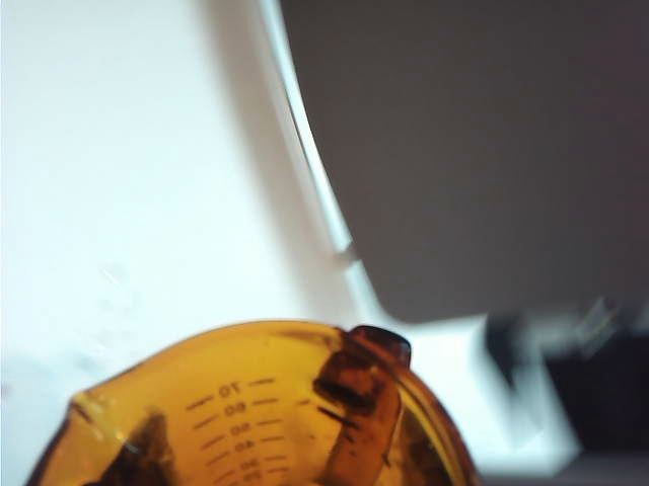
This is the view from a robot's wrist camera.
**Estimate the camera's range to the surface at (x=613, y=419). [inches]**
18.5 in

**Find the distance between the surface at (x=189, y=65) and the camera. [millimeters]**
382 mm

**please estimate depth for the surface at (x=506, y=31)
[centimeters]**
37.5 cm

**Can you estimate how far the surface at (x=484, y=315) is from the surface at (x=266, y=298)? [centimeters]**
21.9 cm

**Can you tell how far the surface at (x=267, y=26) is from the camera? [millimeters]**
493 mm

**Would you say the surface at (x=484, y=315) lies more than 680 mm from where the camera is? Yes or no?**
no

